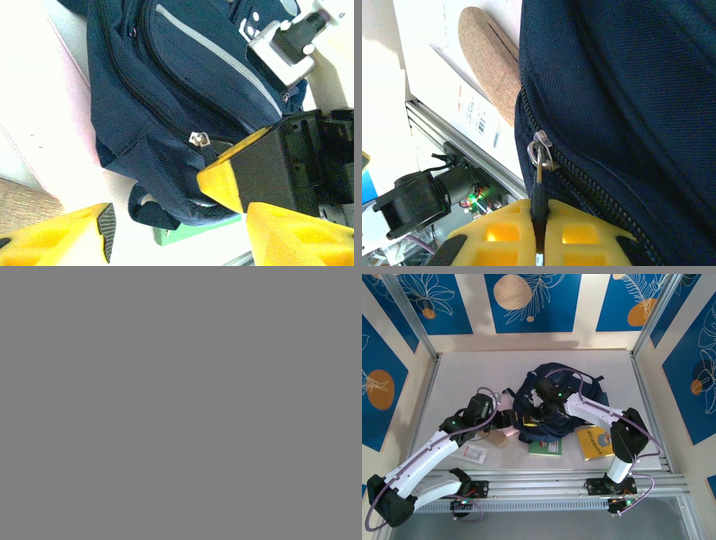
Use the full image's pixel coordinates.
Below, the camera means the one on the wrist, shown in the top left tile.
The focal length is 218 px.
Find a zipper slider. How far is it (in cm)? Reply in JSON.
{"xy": [198, 138], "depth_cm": 17.9}
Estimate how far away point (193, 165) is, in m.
0.20
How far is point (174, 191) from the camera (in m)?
0.18
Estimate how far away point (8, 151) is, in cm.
18.6
